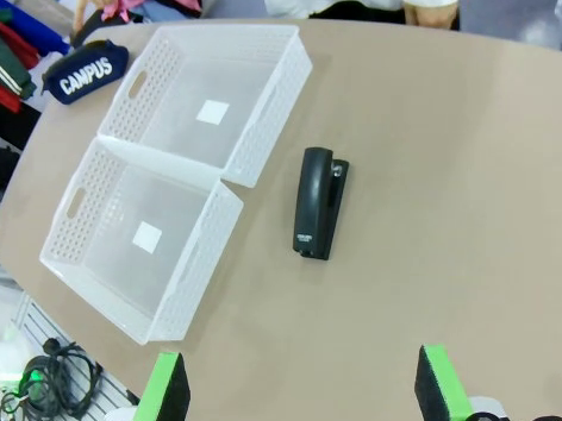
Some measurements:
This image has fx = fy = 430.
Which is nearer to the camera, would you say: the spot at pixel (x=439, y=202) or the spot at pixel (x=264, y=23)? Return JSON.
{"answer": "spot at pixel (x=439, y=202)"}
Can you tell how far the spot at pixel (x=457, y=73) is from the camera in metres? Round it. Return JSON.
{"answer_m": 0.47}
So which is further, the spot at pixel (x=517, y=183) or the spot at pixel (x=388, y=67)? Return JSON.
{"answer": "spot at pixel (x=388, y=67)"}
Of the spot at pixel (x=316, y=382) and the spot at pixel (x=144, y=134), which is a longer way from the camera? Return JSON.
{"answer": "spot at pixel (x=144, y=134)"}
how far is it the spot at pixel (x=457, y=73) to the spot at pixel (x=388, y=67)
I need it in metres. Round it. Return JSON.
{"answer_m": 0.09}
